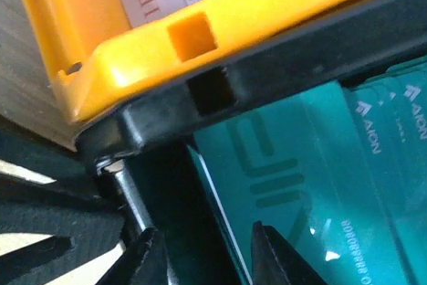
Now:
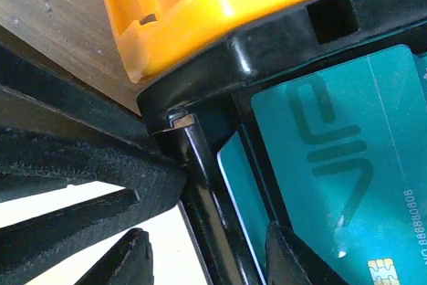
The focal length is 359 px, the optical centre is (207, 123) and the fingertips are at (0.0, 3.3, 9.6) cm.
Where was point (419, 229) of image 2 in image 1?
[357, 258]
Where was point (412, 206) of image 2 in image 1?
[350, 236]
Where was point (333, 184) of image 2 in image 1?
[276, 215]
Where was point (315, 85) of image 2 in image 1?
[254, 119]
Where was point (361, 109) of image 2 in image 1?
[298, 142]
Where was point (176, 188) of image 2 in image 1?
[114, 230]
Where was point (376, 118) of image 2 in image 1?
[311, 152]
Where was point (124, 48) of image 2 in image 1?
[57, 94]
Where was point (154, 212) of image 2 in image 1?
[94, 254]
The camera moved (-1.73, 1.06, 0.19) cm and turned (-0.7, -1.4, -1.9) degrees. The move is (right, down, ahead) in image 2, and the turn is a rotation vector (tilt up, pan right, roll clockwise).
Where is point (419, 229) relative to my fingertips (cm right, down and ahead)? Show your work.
Match in image 1: (357, 258)
Lens distortion: small
Corrected for the turn = (357, 258) rotated by (0.7, 1.4, 1.9) degrees = (362, 259)
Parallax in x = 362 − 419 = -57 px
Pixels from centre = 362 − 207 = 155 px
Depth = (focal length × move right − pixels from centre × move ahead) ÷ parallax = (359 × (-1.73) − 155 × 0.19) ÷ (-57) = (-621.07 − 29.45) ÷ (-57) = -650.52 ÷ (-57) = 11.4 cm
Right of the camera = (x − centre x) × depth ÷ focal length = (419 − 207) × 11.4 ÷ 359 = 6.7 cm
Down from the camera = (y − centre y) × depth ÷ focal length = (229 − 123) × 11.4 ÷ 359 = 3.4 cm
Offset = (right, down, depth) − fingertips = (6.7, 3.4, 11.4) − (0.0, 3.3, 9.6) = (6.7, 0.1, 1.8) cm
Is that point where the fingertips would close? no
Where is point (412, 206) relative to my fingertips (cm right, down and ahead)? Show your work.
Match in image 1: (350, 236)
Lens distortion: small
Corrected for the turn = (350, 236) rotated by (0.7, 1.4, 1.9) degrees = (356, 237)
Parallax in x = 356 − 412 = -56 px
Pixels from centre = 356 − 207 = 149 px
Depth = (focal length × move right − pixels from centre × move ahead) ÷ parallax = (359 × (-1.73) − 149 × 0.19) ÷ (-56) = (-621.07 − 28.31) ÷ (-56) = -649.38 ÷ (-56) = 11.6 cm
Right of the camera = (x − centre x) × depth ÷ focal length = (412 − 207) × 11.6 ÷ 359 = 6.6 cm
Down from the camera = (y − centre y) × depth ÷ focal length = (206 − 123) × 11.6 ÷ 359 = 2.7 cm
Offset = (right, down, depth) − fingertips = (6.6, 2.7, 11.6) − (0.0, 3.3, 9.6) = (6.6, -0.6, 2.0) cm
Is that point where the fingertips would close? no
